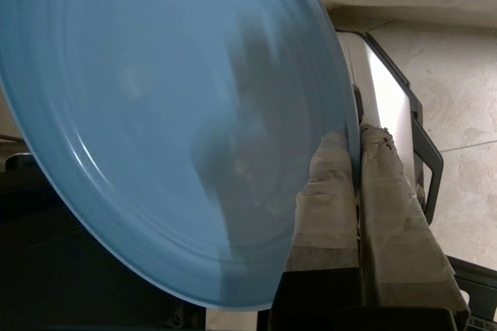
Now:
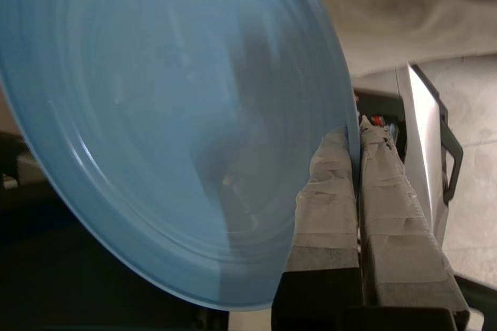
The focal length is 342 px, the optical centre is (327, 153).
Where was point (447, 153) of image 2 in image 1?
[423, 163]
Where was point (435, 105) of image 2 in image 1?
[405, 99]
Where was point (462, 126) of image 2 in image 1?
[443, 126]
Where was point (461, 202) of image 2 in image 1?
[444, 220]
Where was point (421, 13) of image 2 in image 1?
out of view
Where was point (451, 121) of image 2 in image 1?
[428, 119]
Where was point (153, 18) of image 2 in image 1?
out of view
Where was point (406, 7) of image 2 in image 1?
out of view
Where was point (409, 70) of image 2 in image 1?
[368, 50]
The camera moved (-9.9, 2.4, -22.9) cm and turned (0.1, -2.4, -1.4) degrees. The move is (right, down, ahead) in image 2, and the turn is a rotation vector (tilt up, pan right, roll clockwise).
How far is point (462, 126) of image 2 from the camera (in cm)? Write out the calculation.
Same point in image 1: (443, 126)
Lens distortion: small
Without the rotation = (443, 126) rotated by (-0.1, 2.4, 1.4) degrees = (460, 129)
Parallax in y = 129 - 126 = 3 px, too small to triangulate
Depth ~ 103.2 cm
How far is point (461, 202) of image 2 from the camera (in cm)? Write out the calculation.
Same point in image 1: (444, 220)
Lens distortion: small
Without the rotation = (444, 220) rotated by (-0.1, 2.4, 1.4) degrees = (459, 225)
Parallax in y = 225 - 202 = 23 px
Pixels from centre = 225 - 153 = 72 px
Depth = (focal length * move down - pixels from centre * move ahead) / parallax = (342 * 2.4 - 72 * (-22.9)) / 23 = (820.8 - (-1648.8)) / 23 = 2469.6 / 23 = 107.4 cm
